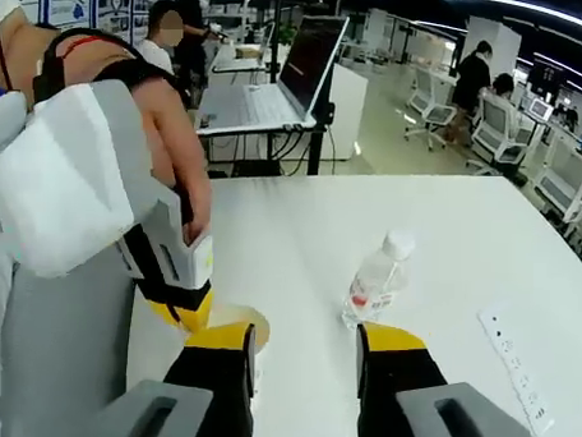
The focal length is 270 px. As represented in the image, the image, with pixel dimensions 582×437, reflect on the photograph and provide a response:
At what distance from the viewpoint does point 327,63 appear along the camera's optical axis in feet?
1.556

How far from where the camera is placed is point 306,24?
61.7cm

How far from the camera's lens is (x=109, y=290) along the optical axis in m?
0.335

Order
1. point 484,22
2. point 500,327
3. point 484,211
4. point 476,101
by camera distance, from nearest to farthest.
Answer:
point 500,327 < point 484,211 < point 476,101 < point 484,22

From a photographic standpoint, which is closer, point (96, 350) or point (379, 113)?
point (96, 350)

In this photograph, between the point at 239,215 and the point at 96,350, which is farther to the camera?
the point at 239,215

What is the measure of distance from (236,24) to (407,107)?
11.013ft

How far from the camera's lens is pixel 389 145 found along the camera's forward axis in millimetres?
2772

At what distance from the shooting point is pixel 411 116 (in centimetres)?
346.9

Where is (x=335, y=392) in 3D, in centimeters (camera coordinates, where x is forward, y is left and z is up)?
(29.5, -5.4, -22.8)

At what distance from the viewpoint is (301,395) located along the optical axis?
290 millimetres

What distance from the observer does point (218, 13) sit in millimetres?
3699

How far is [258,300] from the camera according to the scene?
396mm

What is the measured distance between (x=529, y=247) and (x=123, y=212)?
84.5 centimetres

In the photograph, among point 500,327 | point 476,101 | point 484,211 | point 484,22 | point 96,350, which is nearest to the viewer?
point 96,350

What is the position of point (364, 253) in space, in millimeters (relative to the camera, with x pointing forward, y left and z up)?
(489, -137, -66)

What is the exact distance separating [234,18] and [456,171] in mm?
4417

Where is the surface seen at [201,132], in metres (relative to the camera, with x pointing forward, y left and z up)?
(0.506, 0.183, 0.172)

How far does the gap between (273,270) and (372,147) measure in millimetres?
2526

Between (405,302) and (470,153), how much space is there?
3.323 m

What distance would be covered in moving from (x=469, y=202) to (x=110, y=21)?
3194 millimetres

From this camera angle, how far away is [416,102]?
2.766m

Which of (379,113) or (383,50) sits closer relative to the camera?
(379,113)
